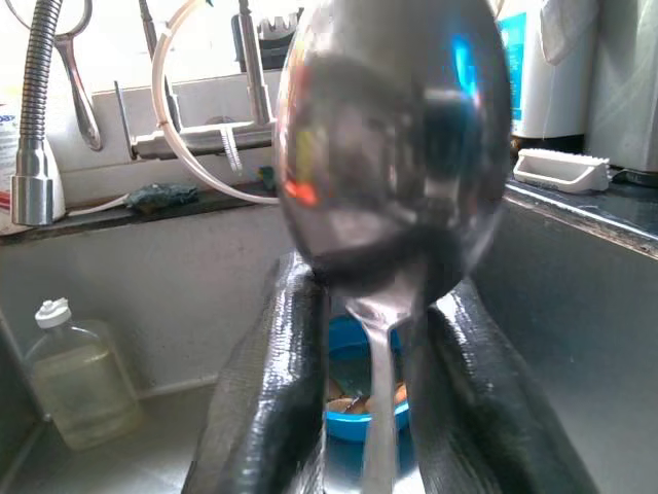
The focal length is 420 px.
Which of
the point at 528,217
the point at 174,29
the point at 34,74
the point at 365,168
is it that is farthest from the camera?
the point at 174,29

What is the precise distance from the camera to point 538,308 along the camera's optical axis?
1.159 feet

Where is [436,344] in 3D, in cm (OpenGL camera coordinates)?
(1.7, -1.6, -6.7)

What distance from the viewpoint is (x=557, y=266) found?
0.32 m

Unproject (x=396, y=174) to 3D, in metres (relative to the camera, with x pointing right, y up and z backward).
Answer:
(0.010, 0.012, -0.067)

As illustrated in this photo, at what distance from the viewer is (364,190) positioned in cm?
6.9

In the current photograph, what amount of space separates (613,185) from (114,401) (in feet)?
1.74

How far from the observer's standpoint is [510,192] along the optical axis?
1.217ft

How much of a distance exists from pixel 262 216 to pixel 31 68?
245mm

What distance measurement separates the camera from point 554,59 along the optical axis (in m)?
0.38

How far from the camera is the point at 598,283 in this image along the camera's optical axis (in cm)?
28.3

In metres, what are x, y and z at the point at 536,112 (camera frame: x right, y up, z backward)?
(0.203, 0.133, -0.408)

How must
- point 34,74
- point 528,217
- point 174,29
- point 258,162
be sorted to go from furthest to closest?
point 258,162, point 174,29, point 528,217, point 34,74

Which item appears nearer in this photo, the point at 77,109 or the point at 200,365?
the point at 77,109

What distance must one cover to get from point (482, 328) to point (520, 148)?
1.420ft

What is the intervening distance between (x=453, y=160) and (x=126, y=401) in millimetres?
506

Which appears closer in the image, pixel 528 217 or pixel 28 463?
pixel 528 217

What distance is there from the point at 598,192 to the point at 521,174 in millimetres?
67

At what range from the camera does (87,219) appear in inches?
17.28

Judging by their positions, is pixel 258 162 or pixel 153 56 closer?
pixel 153 56

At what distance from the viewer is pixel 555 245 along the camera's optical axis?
0.32 m

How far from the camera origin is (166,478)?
0.40 m

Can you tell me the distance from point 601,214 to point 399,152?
0.919 ft
